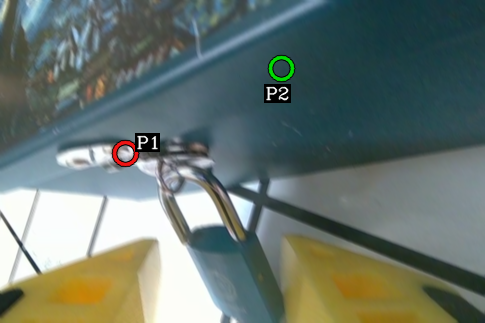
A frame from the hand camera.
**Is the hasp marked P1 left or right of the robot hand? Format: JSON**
{"estimate": "left"}

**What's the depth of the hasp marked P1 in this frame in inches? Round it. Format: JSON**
{"estimate_in": 3}

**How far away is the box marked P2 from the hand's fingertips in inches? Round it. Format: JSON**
{"estimate_in": 3}

